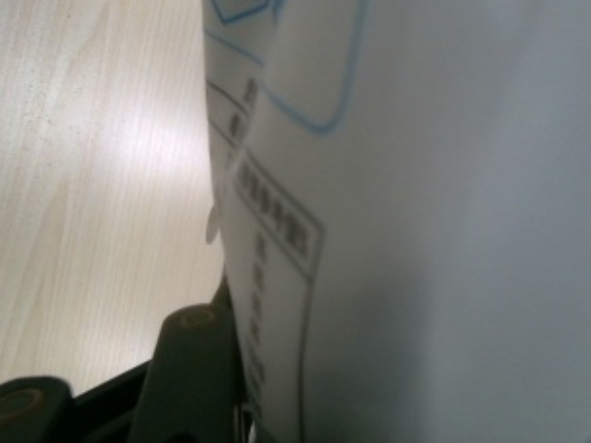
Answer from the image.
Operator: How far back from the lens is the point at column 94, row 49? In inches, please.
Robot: Somewhere near 8 in.
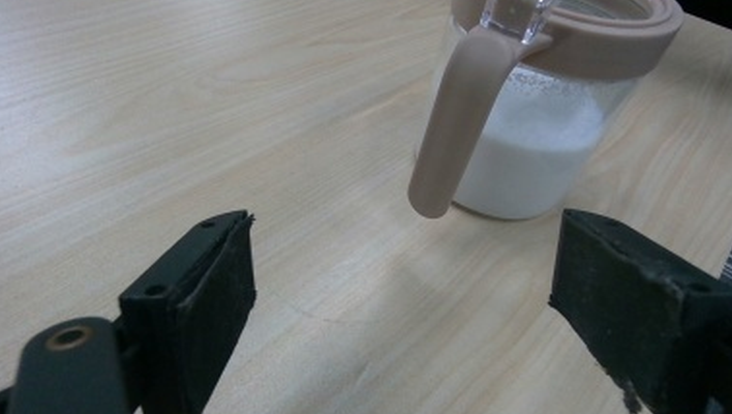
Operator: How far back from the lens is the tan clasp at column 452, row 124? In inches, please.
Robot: Somewhere near 5 in.
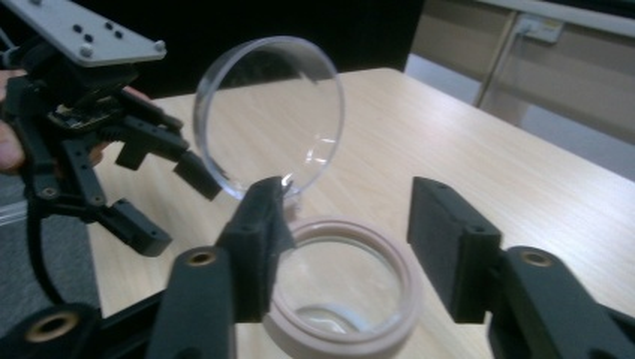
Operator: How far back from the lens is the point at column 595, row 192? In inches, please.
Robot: Somewhere near 16 in.
